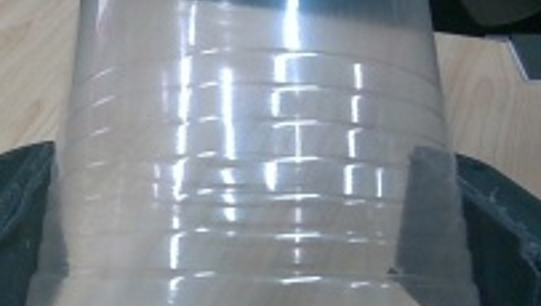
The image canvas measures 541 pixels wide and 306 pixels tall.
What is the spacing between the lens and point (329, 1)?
76mm

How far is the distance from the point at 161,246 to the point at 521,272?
4.1 centimetres

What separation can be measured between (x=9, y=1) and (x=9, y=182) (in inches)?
15.02

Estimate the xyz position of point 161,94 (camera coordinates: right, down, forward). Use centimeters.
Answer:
(-1.4, -0.7, 7.1)

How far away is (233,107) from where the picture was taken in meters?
0.070

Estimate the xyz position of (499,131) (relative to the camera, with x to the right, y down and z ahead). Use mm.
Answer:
(110, -10, 303)

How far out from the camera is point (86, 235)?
70 millimetres

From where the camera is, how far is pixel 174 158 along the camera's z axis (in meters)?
0.069

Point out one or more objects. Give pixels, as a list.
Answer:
- clear cup (254, 182)

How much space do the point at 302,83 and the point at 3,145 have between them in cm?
25.8

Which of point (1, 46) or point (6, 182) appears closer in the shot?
point (6, 182)

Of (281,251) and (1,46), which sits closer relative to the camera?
(281,251)

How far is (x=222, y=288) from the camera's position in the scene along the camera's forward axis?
0.064 meters

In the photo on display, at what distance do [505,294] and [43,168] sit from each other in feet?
0.221

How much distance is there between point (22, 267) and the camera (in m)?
0.076

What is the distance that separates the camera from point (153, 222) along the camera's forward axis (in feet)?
0.218

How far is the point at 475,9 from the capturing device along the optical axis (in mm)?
126
